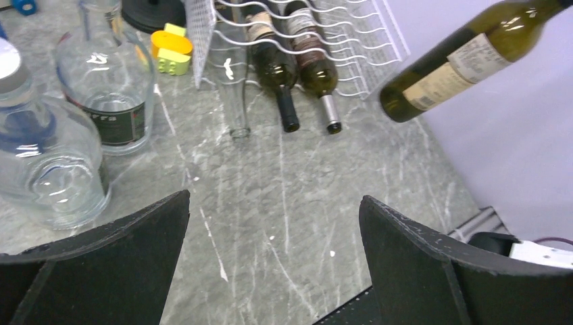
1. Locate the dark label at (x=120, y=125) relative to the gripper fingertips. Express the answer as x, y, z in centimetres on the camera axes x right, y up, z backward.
(-18.4, 6.2, -18.4)
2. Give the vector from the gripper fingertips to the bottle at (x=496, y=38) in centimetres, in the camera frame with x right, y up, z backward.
(24.2, 15.8, -17.4)
